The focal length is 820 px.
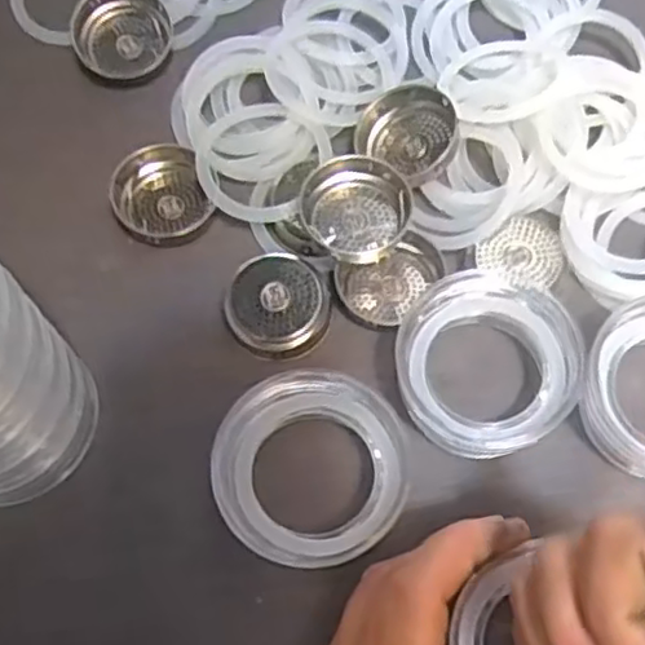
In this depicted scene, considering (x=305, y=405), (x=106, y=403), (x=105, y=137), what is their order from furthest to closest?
(x=105, y=137) > (x=106, y=403) > (x=305, y=405)

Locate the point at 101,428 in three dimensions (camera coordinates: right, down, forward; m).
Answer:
(-0.087, 0.042, 0.326)

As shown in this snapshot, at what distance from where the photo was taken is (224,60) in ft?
1.276

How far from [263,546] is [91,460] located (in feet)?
0.271

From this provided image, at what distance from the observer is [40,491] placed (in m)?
0.312

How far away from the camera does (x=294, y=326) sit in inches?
13.18

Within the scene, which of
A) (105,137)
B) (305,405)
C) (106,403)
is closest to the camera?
(305,405)

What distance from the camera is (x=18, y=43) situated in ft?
1.314

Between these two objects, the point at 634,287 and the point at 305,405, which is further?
the point at 634,287

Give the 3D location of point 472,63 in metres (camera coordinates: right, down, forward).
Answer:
(0.070, -0.121, 0.386)

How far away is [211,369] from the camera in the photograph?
344 millimetres

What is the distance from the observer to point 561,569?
204 mm

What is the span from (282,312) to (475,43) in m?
0.169

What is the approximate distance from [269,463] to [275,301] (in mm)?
65

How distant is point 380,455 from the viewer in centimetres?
30.1

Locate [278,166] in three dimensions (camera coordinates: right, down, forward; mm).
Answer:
(-19, -69, 369)

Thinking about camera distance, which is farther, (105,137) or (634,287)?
(105,137)

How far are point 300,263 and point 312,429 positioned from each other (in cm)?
6.9

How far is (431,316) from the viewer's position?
0.316 m

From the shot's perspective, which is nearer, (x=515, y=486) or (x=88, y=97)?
(x=515, y=486)

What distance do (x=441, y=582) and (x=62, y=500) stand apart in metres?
0.156

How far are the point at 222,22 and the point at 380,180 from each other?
4.96 inches

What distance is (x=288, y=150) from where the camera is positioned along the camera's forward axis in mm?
370
